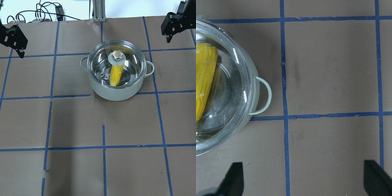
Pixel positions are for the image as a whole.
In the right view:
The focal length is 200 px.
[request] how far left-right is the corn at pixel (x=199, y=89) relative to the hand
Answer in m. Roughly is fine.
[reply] Probably 0.19 meters left.
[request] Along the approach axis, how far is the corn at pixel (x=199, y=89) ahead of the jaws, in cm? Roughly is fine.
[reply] 23 centimeters ahead.
